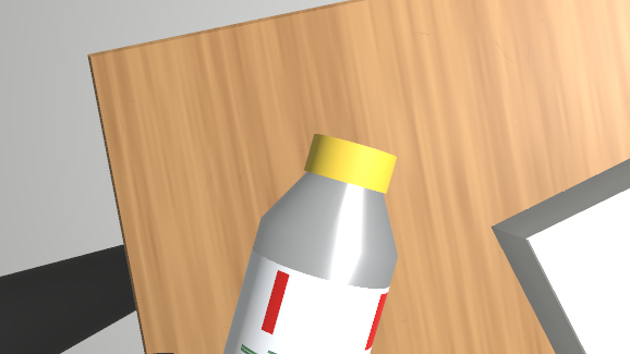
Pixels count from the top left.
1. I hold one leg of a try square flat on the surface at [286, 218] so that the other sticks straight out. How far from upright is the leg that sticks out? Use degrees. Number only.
48
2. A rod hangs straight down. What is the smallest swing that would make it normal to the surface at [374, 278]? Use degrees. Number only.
47
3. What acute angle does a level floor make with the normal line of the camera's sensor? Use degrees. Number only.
85
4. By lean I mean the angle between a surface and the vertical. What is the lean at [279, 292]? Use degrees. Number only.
67
